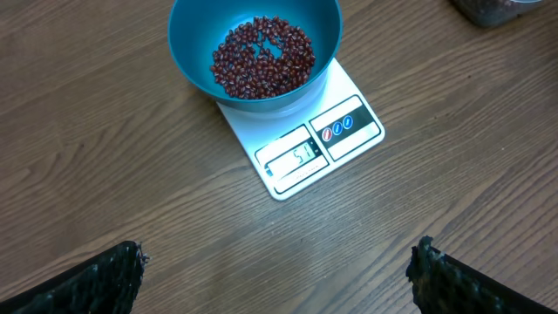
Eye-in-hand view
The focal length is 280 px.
how far in front of the tool tip is the blue bowl at (x=202, y=20), along the approach
(in cm)
27.5cm
Is moving up or moving down in the wrist cam view what aims the gripper at the blue bowl at (x=202, y=20)?
up
How far is the white scale at (x=301, y=139) beyond where the jaws currently end, along the gripper axis (cm)?
23.0cm
Would you say the blue bowl at (x=202, y=20) is left or right of the gripper?
left
is the white scale at (x=301, y=139) on the gripper's right side
(yes/no)
yes
